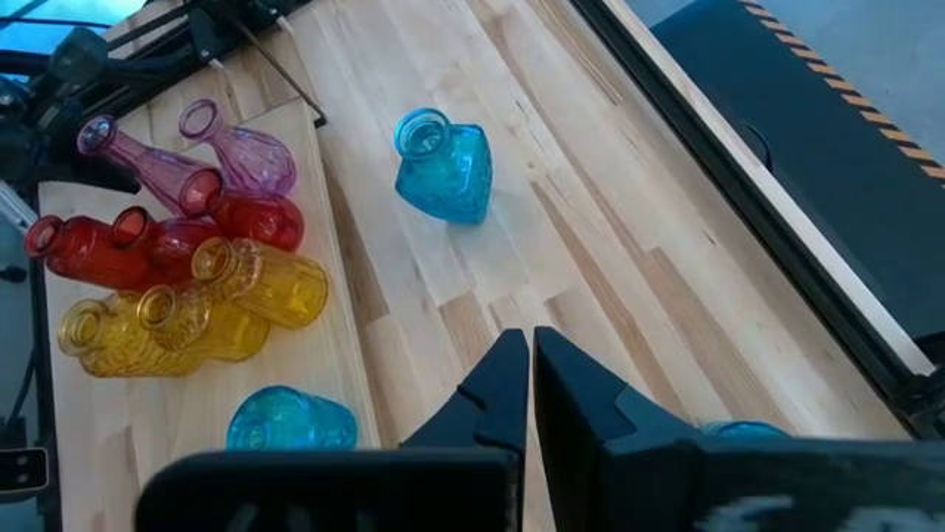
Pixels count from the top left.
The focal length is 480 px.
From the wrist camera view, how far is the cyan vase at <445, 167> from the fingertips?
0.29 metres
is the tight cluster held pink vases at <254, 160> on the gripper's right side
no
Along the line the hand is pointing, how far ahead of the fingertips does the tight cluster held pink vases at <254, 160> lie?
0.35 metres
